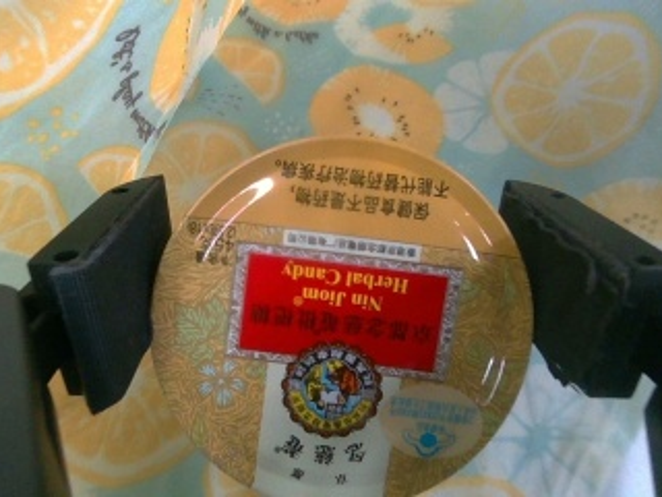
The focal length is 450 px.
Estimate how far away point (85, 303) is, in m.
0.070
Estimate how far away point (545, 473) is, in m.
0.125
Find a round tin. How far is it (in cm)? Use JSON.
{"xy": [342, 319], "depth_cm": 8.2}
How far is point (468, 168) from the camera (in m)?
0.156
